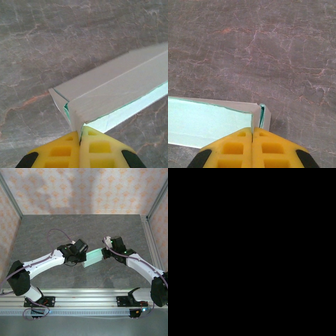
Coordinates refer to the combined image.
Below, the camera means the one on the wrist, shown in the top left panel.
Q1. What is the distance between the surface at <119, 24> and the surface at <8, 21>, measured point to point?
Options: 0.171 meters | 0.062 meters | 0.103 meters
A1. 0.171 meters

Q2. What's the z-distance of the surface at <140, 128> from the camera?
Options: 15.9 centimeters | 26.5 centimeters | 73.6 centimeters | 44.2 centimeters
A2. 26.5 centimeters

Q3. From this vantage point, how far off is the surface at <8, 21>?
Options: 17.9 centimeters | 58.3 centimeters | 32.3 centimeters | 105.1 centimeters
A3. 17.9 centimeters

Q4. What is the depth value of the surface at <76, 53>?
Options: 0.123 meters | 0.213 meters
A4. 0.213 meters

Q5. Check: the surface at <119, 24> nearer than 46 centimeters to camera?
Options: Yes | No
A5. Yes

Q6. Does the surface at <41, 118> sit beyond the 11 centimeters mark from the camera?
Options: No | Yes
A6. Yes

